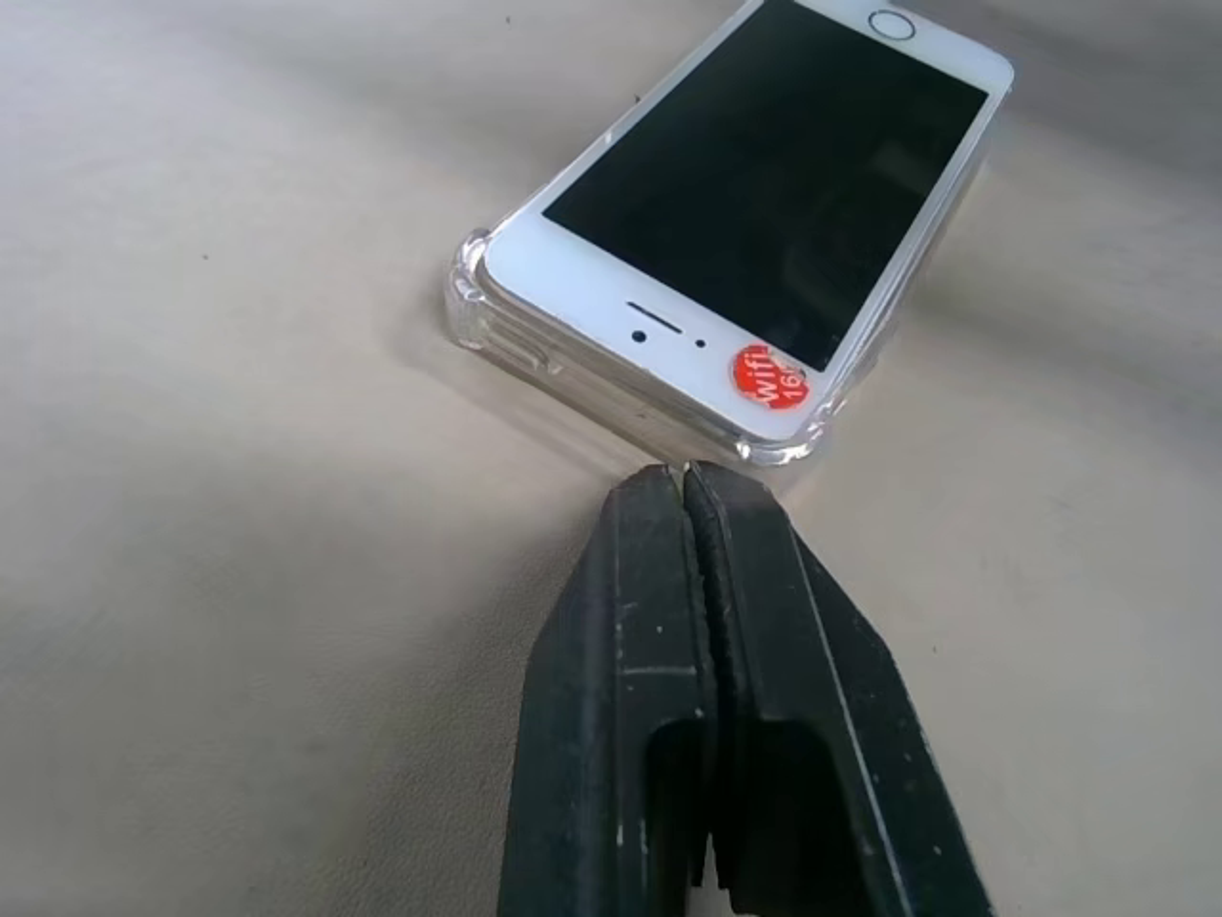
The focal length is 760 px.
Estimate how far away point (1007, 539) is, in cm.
11.2
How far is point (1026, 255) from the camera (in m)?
0.146
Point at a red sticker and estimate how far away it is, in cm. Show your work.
Pixel: (770, 381)
Edge pixels: (735, 357), (800, 401)
Size in pixels = √((800 - 735)² + (401 - 357)²) = 78 px
Real size ≈ 1.1 cm
Depth = focal length · real size / size in pixels = 760 · 1.1 / 78 = 10.7 cm
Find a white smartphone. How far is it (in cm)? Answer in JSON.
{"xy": [728, 243], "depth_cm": 12.0}
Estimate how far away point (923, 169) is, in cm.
13.5
